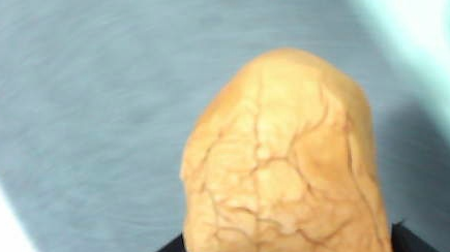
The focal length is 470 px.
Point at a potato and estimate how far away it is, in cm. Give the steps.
Position in the image: (288, 234)
Edge pixels: (184, 232), (383, 205)
Apparent span = sqrt((383 - 184)^2 + (232 - 205)^2) = 201 px
Real span ≈ 4.7 cm
Depth = focal length * real span / apparent span = 470 * 4.7 / 201 = 11.0 cm
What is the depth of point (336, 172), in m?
0.107
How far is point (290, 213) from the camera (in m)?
0.101
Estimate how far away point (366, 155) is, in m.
0.114
